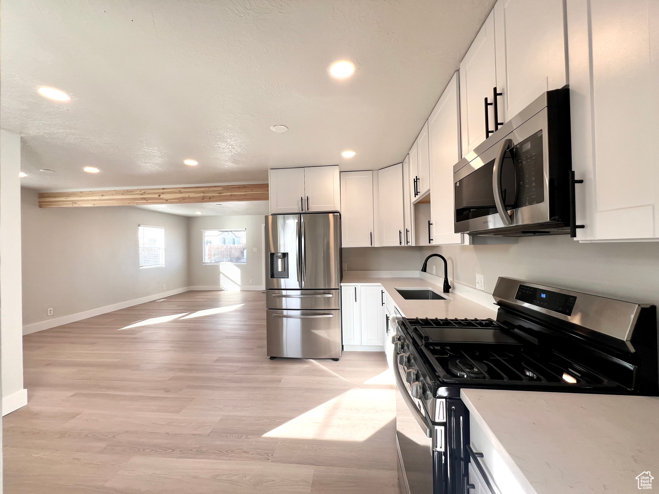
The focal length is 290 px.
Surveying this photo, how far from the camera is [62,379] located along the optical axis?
3.01 meters

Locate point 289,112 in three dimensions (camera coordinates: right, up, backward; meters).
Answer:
(-0.30, 1.00, -2.14)

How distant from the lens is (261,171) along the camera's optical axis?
3844mm

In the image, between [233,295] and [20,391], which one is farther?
[233,295]

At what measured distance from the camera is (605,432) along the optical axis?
0.66 metres

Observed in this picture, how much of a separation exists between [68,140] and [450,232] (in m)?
3.37

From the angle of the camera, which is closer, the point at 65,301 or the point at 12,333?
the point at 12,333

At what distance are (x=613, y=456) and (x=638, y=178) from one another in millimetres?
597

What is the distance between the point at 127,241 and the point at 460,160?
24.5 ft

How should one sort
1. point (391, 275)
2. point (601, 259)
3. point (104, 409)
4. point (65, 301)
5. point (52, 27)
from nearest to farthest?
point (601, 259) < point (52, 27) < point (104, 409) < point (391, 275) < point (65, 301)

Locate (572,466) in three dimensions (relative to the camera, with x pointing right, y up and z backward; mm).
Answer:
(482, -436, -571)

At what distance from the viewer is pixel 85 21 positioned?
4.22 ft

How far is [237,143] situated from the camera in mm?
2773

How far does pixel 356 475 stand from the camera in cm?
171

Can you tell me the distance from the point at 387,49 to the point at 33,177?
4.94 m

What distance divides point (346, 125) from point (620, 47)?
1893 mm

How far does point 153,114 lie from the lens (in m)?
2.15

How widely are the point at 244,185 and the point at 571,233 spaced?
4309mm

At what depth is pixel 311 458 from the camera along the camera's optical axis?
1.85 m

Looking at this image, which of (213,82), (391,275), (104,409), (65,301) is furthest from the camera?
(65,301)

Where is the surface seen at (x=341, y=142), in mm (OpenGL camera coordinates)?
(120, 1015, -2803)

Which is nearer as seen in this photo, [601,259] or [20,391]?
[601,259]

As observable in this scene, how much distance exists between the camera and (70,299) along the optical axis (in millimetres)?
5348
